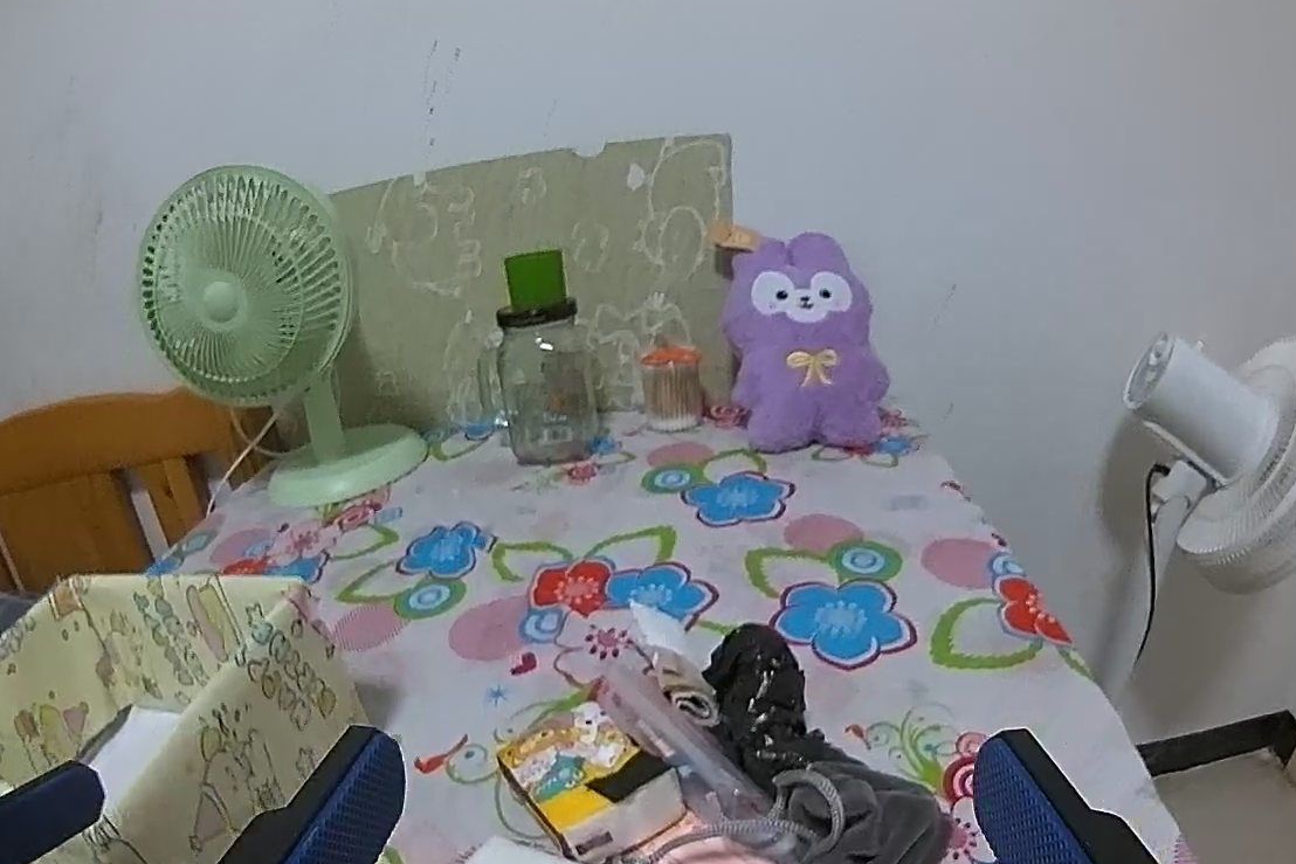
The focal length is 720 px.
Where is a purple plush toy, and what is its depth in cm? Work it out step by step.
Position in the image: (812, 378)
Endpoints: (734, 348), (869, 326)
Span in the image = √((869 - 734)² + (348 - 326)²) = 137 px
Physical span ≈ 12.5 cm
Distance = focal length × physical span / span in the image = 720 × 12.5 / 137 = 65.7 cm
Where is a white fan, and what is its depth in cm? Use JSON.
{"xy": [1274, 436], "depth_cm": 53.5}
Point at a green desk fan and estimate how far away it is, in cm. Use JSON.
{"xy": [247, 272], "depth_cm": 47.4}
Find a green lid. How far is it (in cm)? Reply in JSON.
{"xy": [532, 278], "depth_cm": 58.2}
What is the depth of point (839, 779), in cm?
22.3
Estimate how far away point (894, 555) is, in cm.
45.4
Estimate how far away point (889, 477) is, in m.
0.560
